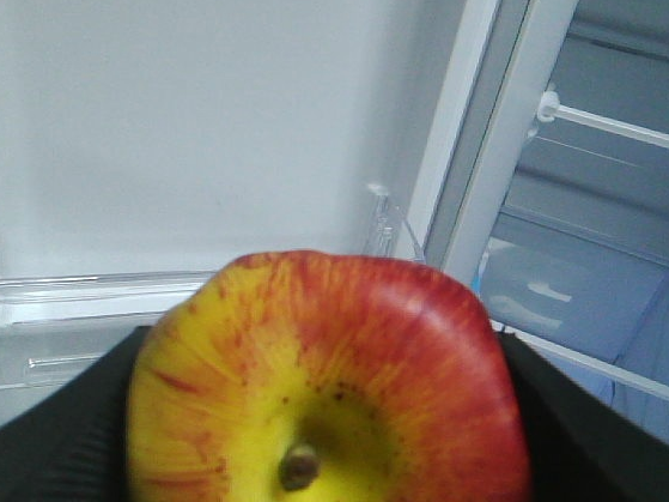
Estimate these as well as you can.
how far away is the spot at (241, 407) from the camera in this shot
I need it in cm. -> 8.7
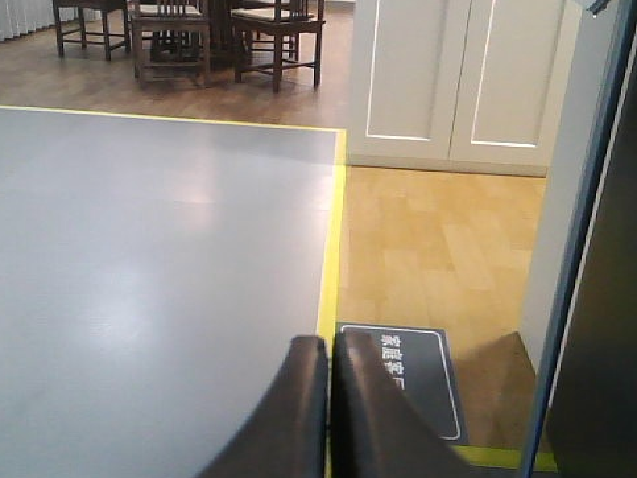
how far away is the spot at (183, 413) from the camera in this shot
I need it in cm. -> 145.1
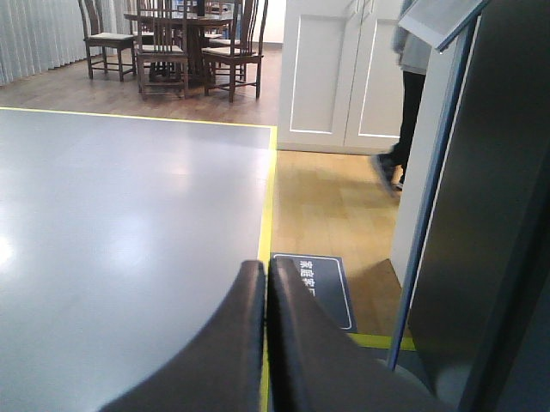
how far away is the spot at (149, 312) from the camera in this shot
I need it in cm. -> 145.0
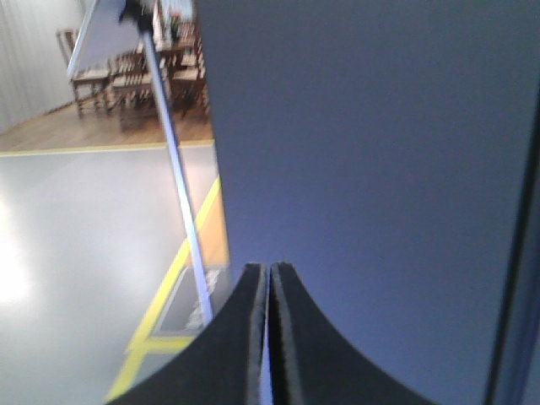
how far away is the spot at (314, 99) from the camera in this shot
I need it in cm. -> 49.2
